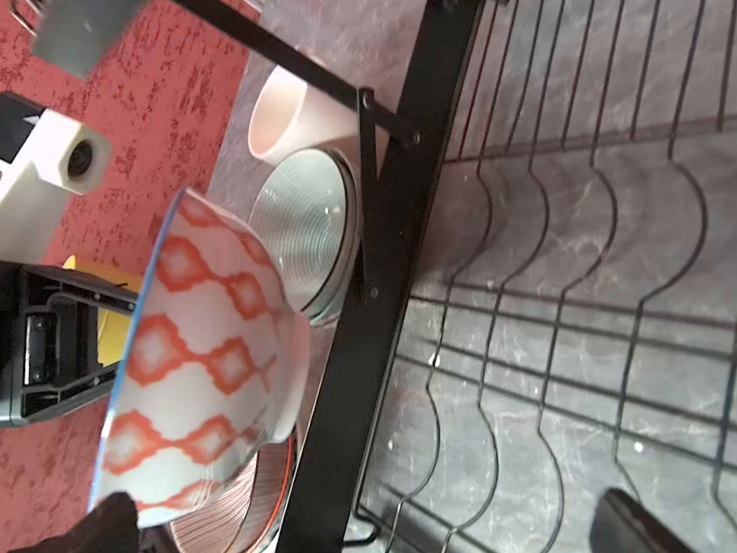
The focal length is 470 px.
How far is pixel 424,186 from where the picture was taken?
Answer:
30.6 cm, roughly.
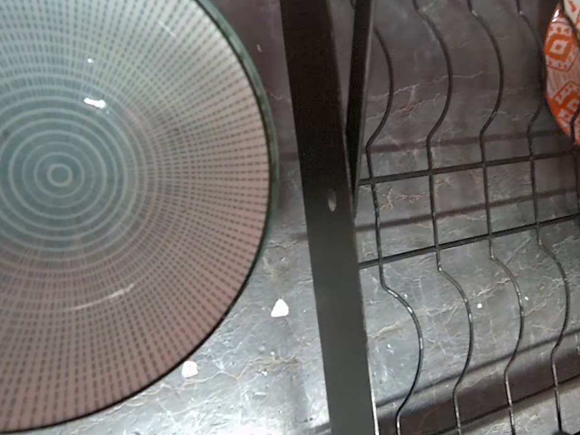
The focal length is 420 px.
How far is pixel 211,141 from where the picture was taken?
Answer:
13.7 cm, roughly.
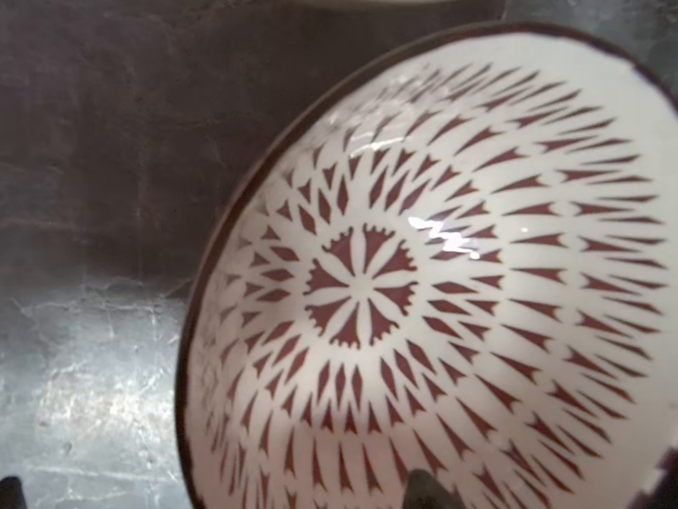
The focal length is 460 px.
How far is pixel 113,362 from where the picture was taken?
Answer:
12.3 cm, roughly.
